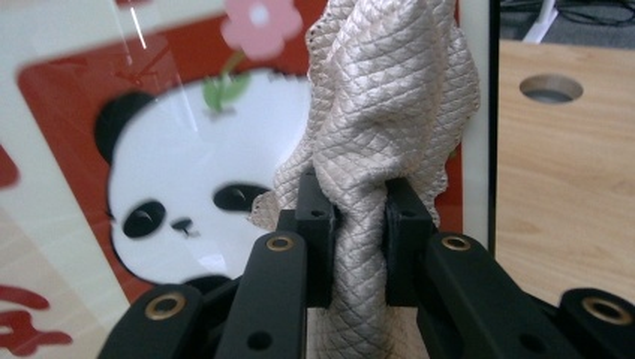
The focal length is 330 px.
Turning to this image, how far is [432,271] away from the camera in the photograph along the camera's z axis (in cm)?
6.9

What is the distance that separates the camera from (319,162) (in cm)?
8.6

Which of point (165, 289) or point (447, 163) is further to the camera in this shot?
point (447, 163)

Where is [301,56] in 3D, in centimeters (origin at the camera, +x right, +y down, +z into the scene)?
(-0.4, -2.9, 7.7)

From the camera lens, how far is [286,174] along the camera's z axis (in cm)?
9.2

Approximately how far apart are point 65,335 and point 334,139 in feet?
0.47

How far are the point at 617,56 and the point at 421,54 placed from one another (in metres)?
0.37

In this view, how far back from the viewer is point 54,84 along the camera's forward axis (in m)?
0.09

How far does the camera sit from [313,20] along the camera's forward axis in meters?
0.07

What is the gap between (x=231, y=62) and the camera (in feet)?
0.30

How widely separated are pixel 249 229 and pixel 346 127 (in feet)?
0.19

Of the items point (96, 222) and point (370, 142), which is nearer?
point (370, 142)

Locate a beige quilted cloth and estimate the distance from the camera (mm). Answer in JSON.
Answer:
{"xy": [382, 112], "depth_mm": 76}

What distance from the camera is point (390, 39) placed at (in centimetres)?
7.1

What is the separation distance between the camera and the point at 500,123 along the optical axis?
0.28 m

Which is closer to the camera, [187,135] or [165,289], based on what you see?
[165,289]

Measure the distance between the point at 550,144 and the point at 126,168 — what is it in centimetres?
28.8

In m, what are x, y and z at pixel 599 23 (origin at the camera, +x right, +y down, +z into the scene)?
(1.212, -0.670, 1.389)
